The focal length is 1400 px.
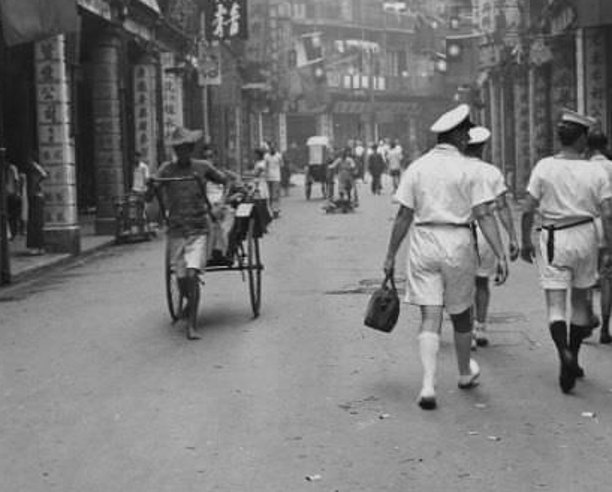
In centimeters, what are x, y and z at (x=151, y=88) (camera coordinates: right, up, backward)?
(-389, 397, -3533)

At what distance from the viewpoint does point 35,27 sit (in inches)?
753

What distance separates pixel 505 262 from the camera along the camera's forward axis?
30.8ft

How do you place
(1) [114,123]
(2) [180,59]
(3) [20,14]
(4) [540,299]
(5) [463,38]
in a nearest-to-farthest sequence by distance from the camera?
(4) [540,299]
(3) [20,14]
(1) [114,123]
(2) [180,59]
(5) [463,38]

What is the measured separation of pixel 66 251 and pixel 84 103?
446 inches

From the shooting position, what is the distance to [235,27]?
39.9 metres

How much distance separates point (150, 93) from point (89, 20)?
660cm

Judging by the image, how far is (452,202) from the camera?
9041 mm

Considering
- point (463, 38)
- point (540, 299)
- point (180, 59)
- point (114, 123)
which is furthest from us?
point (463, 38)

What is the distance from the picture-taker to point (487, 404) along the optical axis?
8.90 meters

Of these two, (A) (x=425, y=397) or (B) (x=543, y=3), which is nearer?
(A) (x=425, y=397)

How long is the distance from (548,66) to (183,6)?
1018cm

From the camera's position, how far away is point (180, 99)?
41.5 m

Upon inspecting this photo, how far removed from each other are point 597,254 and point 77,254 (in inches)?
623

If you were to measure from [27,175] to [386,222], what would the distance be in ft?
28.7

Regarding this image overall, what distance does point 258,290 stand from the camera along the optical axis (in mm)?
13759

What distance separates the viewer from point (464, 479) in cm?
696

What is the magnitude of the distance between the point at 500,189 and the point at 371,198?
3856cm

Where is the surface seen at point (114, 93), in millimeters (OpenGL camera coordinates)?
(-4153, 3308, -30302)

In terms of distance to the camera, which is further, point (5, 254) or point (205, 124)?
point (205, 124)

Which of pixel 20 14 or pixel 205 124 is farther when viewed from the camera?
pixel 205 124

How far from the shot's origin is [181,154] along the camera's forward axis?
12694 millimetres

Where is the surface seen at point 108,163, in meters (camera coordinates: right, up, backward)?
(-4.26, 1.78, -30.12)
